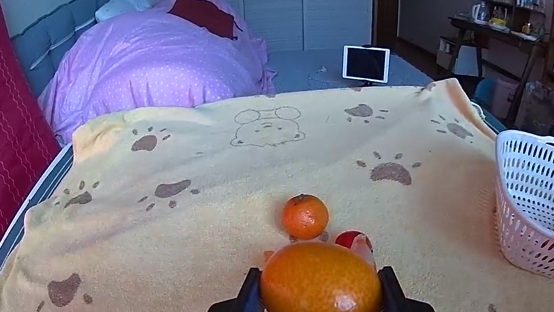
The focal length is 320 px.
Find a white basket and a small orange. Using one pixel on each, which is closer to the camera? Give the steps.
White basket: pixel (549, 183), depth ≈ 29.7 cm
Small orange: pixel (304, 218), depth ≈ 26.0 cm
Depths: 26.0 < 29.7
Closer: small orange
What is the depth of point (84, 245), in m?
0.25
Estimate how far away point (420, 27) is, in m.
4.10
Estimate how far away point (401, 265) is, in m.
0.25
